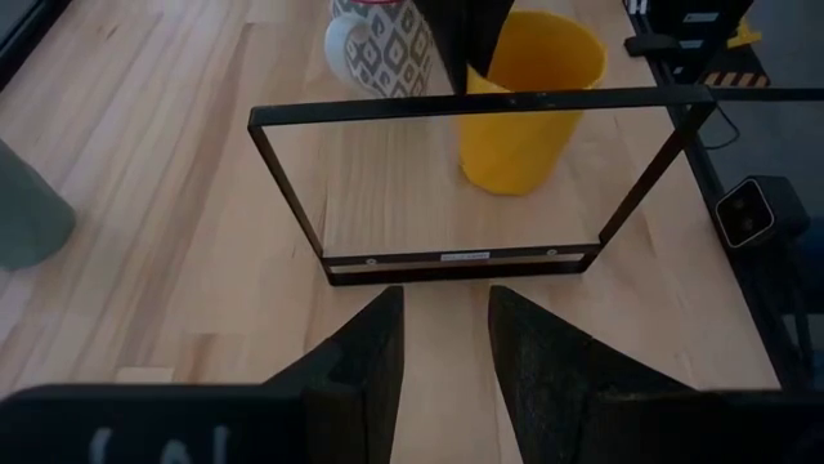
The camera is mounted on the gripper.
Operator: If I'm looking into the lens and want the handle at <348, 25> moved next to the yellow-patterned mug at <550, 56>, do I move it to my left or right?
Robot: Left
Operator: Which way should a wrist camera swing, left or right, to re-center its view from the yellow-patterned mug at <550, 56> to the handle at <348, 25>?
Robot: Left
